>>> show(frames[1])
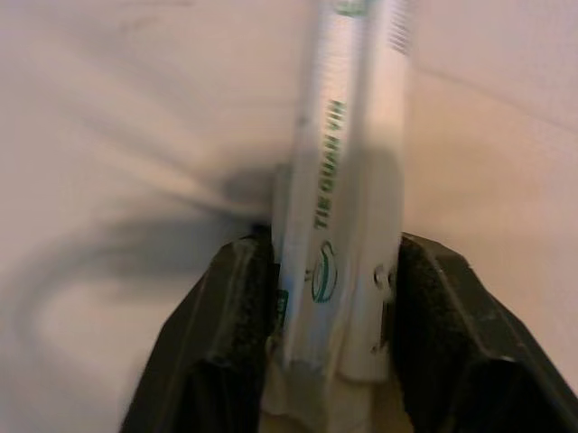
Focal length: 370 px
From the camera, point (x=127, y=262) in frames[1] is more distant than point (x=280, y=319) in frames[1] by 2.1 centimetres.
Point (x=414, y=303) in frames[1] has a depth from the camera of 7.4 centimetres.
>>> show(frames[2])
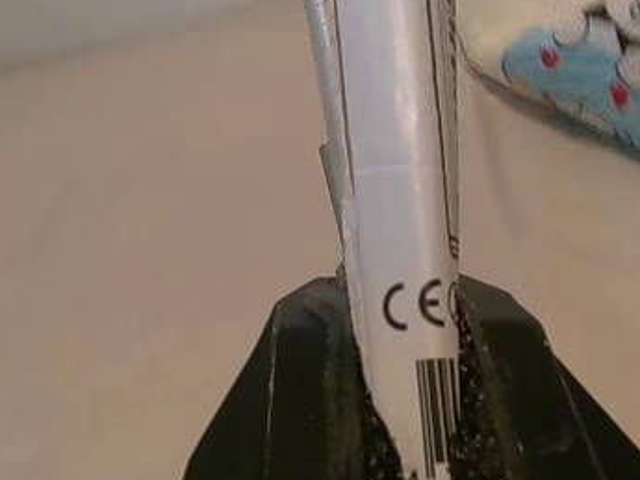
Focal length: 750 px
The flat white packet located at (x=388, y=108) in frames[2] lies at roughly 7.0 centimetres from the camera.
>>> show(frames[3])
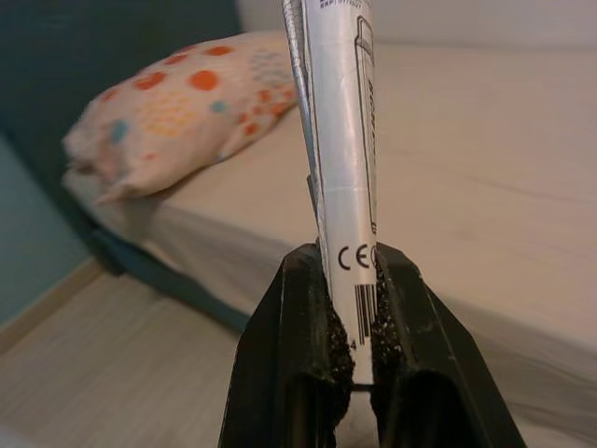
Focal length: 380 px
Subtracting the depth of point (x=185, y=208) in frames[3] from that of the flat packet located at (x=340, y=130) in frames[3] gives -63.9 centimetres.
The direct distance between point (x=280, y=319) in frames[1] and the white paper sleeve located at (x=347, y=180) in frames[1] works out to 3.3 centimetres.
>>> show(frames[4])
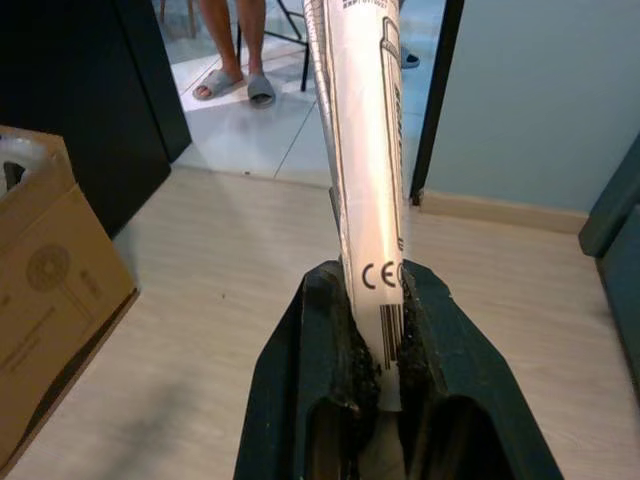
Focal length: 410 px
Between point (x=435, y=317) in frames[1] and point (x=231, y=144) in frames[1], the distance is 6.7 centimetres.
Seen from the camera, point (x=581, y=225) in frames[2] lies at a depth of 43.4 centimetres.
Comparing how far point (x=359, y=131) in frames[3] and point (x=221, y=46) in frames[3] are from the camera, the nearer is point (x=359, y=131) in frames[3].
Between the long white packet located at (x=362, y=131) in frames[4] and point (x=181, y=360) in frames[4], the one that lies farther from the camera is point (x=181, y=360) in frames[4].
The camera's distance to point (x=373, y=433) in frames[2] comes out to 6.7 centimetres.
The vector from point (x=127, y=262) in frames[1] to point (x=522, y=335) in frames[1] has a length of 9.1 centimetres.
